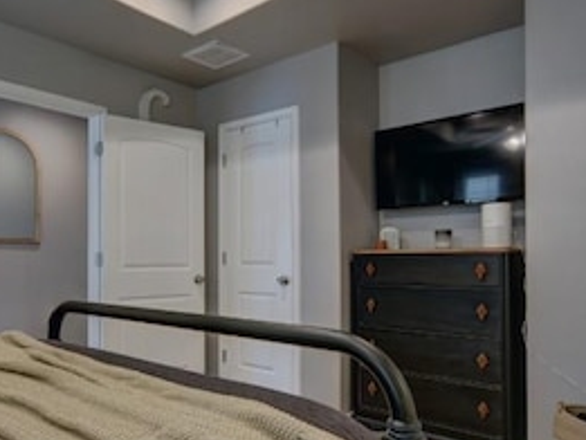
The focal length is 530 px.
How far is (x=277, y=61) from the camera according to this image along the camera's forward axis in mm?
3737

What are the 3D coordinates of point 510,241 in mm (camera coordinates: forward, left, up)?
(3171, -1127, -139)

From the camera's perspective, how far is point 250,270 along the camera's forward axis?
3.79m

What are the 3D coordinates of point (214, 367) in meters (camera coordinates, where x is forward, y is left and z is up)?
(3.88, 0.63, -1.11)

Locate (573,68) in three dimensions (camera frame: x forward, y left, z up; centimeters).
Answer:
(273, -121, 66)

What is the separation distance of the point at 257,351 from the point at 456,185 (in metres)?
1.66

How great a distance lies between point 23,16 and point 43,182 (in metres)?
1.48

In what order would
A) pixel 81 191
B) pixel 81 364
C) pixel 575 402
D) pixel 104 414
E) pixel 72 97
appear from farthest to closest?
1. pixel 81 191
2. pixel 72 97
3. pixel 575 402
4. pixel 81 364
5. pixel 104 414

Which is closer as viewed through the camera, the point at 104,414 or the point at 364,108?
the point at 104,414

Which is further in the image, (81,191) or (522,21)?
(81,191)

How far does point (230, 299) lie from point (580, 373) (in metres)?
2.16

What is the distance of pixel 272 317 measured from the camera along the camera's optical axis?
364 centimetres

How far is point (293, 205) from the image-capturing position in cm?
359

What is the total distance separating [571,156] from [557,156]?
0.05m

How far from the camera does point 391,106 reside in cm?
384

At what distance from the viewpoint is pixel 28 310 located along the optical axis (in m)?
3.79

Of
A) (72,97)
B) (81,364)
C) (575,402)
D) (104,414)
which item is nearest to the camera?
(104,414)

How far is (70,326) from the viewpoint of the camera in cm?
399

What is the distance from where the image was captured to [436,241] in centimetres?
340

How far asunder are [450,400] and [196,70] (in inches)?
105

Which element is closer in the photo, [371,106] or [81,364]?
[81,364]

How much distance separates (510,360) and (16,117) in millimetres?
3612

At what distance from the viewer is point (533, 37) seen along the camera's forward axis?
9.35 feet
